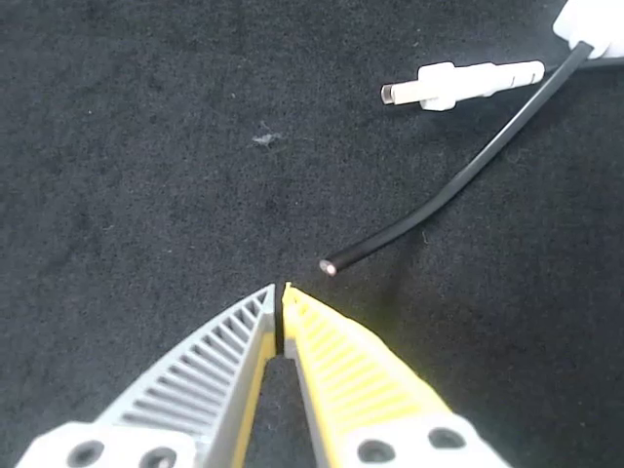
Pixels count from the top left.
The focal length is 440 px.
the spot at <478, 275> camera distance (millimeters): 146
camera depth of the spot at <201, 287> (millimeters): 152
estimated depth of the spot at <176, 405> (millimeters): 85
